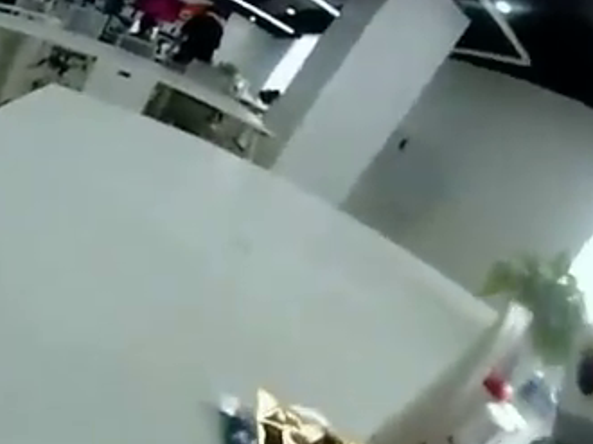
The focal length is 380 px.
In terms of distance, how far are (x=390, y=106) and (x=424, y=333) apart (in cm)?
239.5

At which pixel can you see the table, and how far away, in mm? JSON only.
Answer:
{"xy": [63, 284], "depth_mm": 263}

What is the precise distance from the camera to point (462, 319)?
1.018 m

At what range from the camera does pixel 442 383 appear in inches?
9.46

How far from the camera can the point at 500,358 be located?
0.800 feet

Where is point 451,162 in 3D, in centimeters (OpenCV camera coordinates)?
(129.4, -53.9, 298.1)

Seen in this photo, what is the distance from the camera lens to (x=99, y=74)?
1.841 metres

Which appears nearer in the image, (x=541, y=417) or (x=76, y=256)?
(x=76, y=256)

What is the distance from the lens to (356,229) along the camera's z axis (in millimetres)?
1116

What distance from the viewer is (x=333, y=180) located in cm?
294.3

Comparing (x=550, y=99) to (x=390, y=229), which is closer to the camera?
(x=550, y=99)

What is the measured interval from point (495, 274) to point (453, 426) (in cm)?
98.1

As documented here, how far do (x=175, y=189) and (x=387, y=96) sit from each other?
8.129 feet

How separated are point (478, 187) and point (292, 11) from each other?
373.7 centimetres

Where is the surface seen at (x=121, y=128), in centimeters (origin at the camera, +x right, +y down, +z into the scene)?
(-35.5, -21.0, 72.0)

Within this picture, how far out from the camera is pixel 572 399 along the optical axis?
12.8 cm

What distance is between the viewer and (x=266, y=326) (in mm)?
388

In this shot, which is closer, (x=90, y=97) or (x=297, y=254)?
(x=297, y=254)
